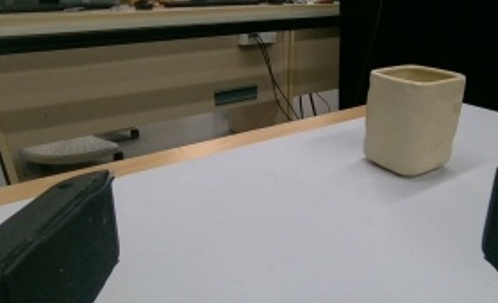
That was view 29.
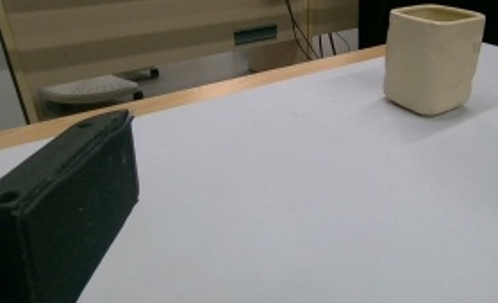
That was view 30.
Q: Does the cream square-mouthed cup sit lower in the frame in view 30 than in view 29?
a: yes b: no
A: b
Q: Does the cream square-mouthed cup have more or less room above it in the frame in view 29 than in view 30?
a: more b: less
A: a
